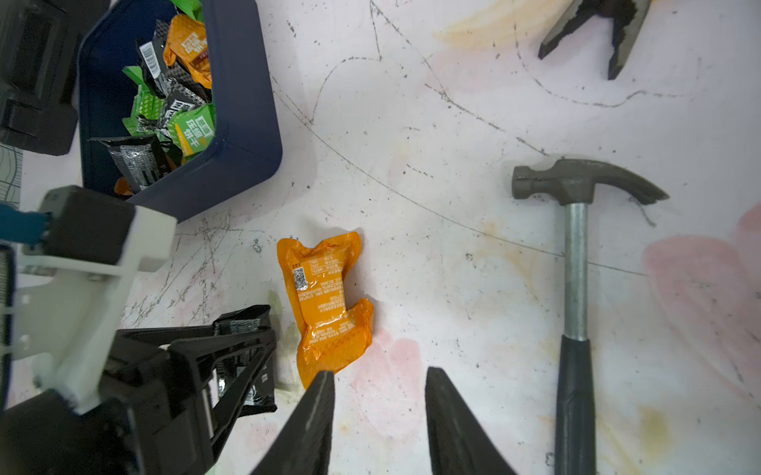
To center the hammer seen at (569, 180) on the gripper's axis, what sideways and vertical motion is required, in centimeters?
9.9 right; 4.9 up
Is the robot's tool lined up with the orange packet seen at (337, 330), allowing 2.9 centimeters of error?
no
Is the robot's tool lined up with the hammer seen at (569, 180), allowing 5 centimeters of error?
no
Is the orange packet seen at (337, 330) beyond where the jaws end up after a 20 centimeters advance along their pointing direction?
no
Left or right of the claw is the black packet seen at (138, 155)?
left
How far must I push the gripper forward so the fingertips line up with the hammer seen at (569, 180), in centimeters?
7.4
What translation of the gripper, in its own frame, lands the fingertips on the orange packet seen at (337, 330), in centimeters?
2.7 left; 4.5 down; 6.8 forward
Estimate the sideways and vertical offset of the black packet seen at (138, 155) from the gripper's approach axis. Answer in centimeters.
20.3 left; 4.2 up
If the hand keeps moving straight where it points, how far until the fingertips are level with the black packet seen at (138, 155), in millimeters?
165
